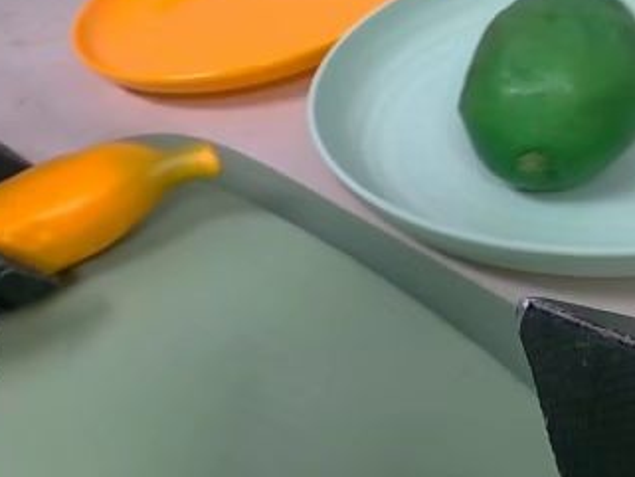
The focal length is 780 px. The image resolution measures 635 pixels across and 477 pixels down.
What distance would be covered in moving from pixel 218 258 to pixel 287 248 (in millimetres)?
25

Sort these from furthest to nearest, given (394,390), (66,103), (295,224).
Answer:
(66,103)
(295,224)
(394,390)

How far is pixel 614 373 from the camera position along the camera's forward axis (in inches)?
3.40

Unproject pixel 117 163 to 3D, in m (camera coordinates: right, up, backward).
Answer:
(-0.070, 0.027, -0.269)

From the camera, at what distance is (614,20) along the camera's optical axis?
0.793ft

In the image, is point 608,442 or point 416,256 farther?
point 416,256

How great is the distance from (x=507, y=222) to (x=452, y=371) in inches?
2.23

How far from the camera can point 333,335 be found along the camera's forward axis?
0.24 metres

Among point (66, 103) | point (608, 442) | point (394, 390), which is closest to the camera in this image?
point (608, 442)

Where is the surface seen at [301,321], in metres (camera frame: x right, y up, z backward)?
(-0.005, -0.026, -0.244)

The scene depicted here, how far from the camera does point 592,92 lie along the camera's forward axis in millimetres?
230

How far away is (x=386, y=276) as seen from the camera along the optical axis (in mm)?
253

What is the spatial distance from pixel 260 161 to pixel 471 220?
9.4cm

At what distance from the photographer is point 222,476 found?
0.675 ft

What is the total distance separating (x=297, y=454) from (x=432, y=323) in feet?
0.19

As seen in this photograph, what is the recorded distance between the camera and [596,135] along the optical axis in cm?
23.3

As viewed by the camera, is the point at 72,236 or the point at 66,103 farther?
the point at 66,103

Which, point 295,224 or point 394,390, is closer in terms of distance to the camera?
point 394,390

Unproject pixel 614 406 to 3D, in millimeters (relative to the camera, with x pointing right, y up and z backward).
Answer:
(30, -18, -86)

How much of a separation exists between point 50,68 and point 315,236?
0.782ft

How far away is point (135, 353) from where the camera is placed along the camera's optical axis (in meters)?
0.25

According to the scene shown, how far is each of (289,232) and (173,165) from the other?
0.157 ft

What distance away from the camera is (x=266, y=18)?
1.339 feet
